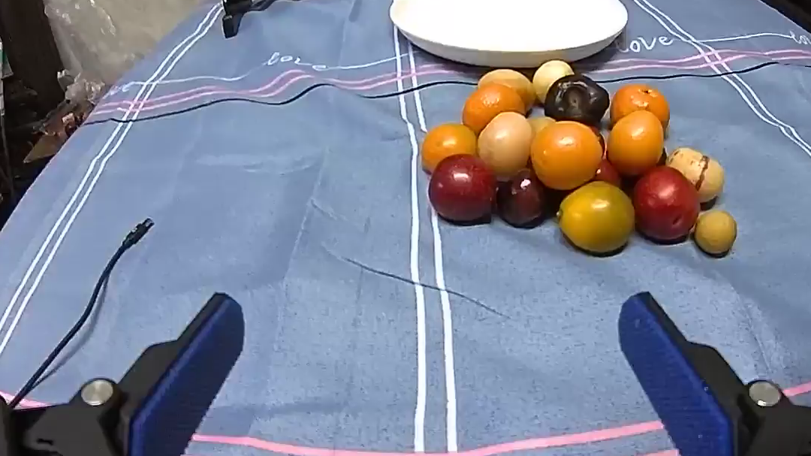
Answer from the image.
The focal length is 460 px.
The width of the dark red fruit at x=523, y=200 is 1.2 in.
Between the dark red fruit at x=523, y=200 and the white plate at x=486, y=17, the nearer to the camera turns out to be the dark red fruit.
